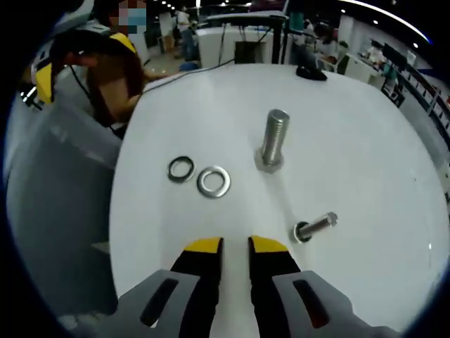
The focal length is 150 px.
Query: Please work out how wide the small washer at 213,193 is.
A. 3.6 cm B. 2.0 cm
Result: A
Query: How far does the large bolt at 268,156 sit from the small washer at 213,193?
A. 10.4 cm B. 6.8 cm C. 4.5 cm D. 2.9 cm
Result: B
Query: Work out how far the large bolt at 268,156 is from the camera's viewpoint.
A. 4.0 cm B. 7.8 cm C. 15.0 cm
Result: C
